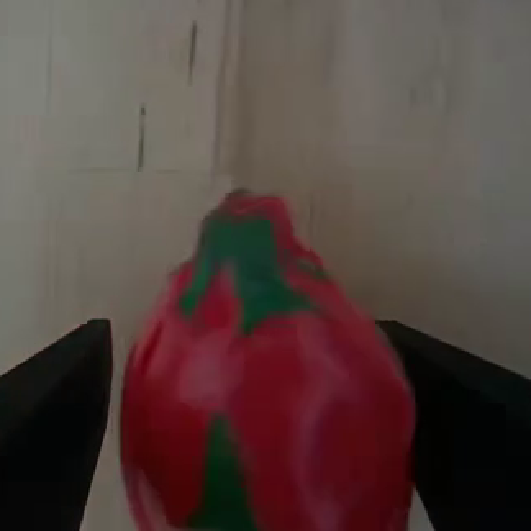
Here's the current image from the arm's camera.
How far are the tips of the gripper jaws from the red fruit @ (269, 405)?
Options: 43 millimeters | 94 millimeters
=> 43 millimeters
